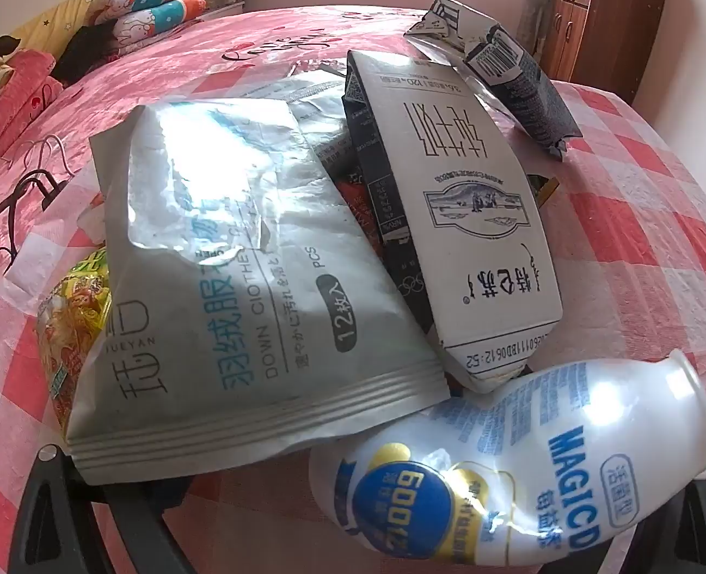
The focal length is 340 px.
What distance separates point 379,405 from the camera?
0.076 metres

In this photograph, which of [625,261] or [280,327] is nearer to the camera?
[280,327]

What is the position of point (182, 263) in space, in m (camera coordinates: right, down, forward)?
(-0.037, -0.005, 0.066)

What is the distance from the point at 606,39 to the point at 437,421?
1.495 m

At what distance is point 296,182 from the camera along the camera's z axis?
0.101 m

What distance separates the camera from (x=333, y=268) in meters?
0.085

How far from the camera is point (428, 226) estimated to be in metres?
0.095

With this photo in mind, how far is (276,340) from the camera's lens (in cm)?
7.1

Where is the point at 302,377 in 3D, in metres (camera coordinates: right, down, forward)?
(-0.011, 0.020, 0.072)

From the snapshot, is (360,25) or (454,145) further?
(360,25)

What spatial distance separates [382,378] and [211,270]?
47 millimetres

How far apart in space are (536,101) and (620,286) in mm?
105

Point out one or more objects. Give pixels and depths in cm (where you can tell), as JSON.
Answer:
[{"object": "white milk carton", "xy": [466, 226], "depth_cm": 9.7}, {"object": "crushed white plastic drink bottle", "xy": [515, 471]}, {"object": "pink cover", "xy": [199, 62], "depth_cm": 67.5}, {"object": "silver wipes pouch", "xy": [232, 291], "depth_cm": 6.9}, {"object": "yellow snack wrapper", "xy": [74, 324]}, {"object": "dark carton", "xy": [504, 68], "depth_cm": 11.6}]

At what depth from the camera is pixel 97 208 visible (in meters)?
0.147

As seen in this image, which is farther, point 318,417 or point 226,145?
point 226,145

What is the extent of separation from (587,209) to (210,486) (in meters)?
0.236

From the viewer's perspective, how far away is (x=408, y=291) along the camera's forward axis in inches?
3.71

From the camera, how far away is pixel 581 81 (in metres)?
0.920
